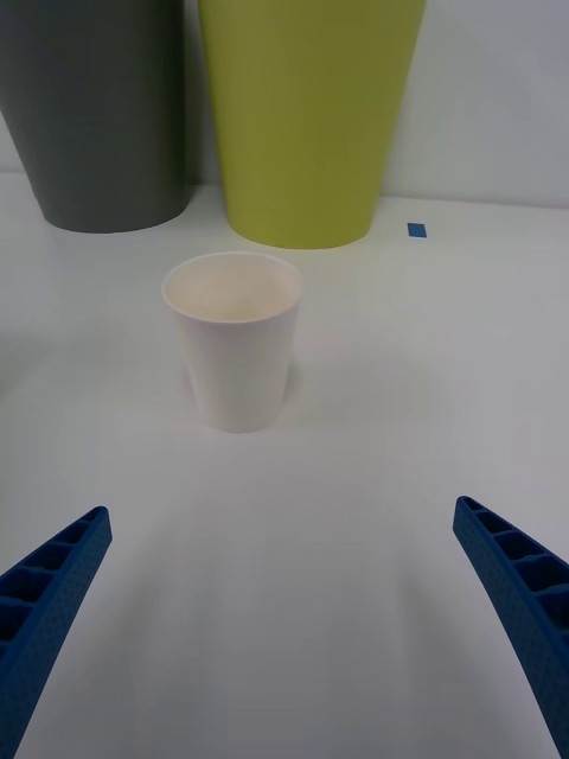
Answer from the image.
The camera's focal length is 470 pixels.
1.5 inches: is the white paper cup at <236, 330> wider than that?
Yes.
From this vantage point, how far off is the white paper cup at <236, 330>? A rough figure will do.
Seen from the camera, the white paper cup at <236, 330> lies at a depth of 8 inches.
how long is the white paper cup at <236, 330>
A rough figure will do.
The true length of the white paper cup at <236, 330>, not its pixel size, is 4 inches.
